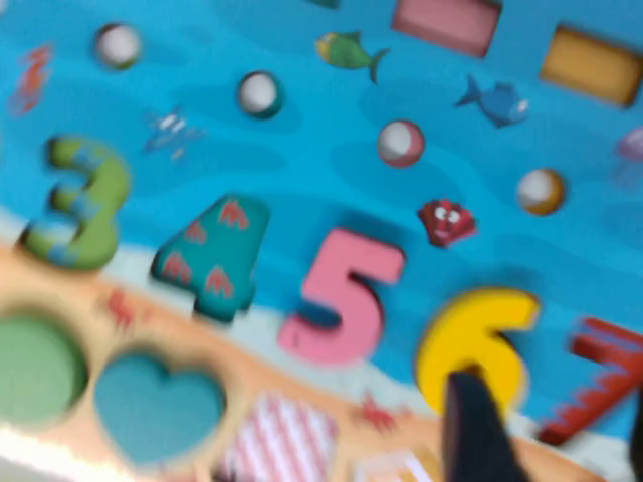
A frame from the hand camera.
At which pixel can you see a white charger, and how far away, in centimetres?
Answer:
I don't see the white charger anywhere in the frame.
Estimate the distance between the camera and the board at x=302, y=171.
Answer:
17.5 centimeters
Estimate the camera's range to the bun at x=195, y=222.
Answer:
I'd need a view that shows the bun, and this one doesn't.
